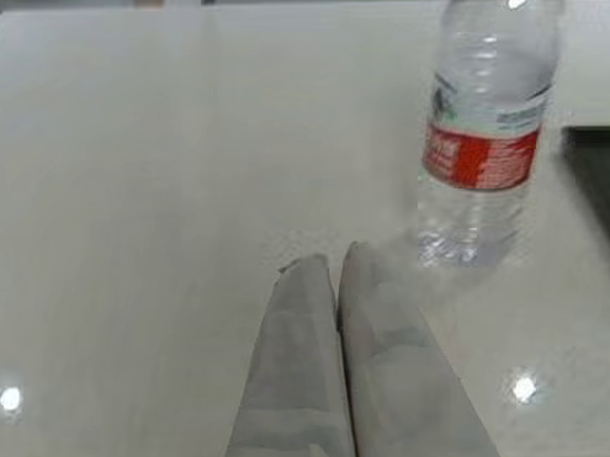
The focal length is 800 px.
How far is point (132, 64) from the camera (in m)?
0.73
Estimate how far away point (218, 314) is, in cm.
46.1
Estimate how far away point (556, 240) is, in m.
0.51
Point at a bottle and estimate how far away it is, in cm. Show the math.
Pixel: (489, 109)
Edges: (435, 70), (549, 91)
Apparent span = sqrt((549 - 435)^2 + (91 - 70)^2) = 116 px
Actual span: about 6.1 cm
Depth = focal length * actual span / apparent span = 800 * 6.1 / 116 = 42.1 cm
